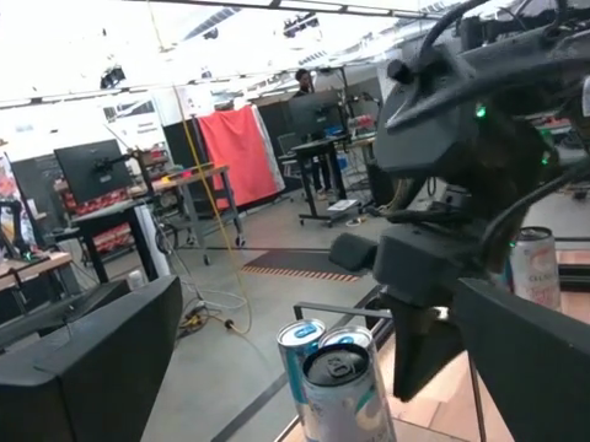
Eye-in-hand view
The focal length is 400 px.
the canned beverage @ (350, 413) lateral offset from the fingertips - 2.1 inches to the right
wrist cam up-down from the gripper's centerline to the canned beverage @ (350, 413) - 9.2 inches down
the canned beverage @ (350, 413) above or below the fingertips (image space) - below
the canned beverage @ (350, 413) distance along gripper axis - 7.4 inches
